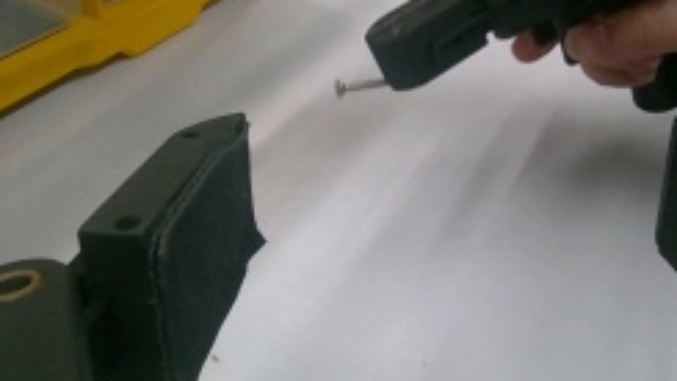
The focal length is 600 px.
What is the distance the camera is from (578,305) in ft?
0.750

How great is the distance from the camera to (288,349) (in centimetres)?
21.0

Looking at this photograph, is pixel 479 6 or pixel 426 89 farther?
pixel 426 89

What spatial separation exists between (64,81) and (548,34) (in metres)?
0.234

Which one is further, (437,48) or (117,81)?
(117,81)

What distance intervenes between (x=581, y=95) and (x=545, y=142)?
5.7 centimetres

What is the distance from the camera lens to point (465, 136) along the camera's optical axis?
30.0cm

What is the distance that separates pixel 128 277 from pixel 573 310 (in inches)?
7.78

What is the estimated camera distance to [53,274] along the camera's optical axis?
0.222 ft

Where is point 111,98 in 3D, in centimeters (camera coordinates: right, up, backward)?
(-11.0, 4.6, -30.3)

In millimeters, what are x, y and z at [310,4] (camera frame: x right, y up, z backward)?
(-18, 122, -389)

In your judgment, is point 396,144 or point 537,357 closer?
point 537,357

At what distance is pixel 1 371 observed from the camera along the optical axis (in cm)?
5.5

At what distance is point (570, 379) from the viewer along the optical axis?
0.675 feet

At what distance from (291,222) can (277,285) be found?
1.28 inches

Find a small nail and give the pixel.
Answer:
(363, 86)

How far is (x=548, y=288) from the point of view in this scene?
0.234 m

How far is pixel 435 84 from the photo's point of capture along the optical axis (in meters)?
0.331
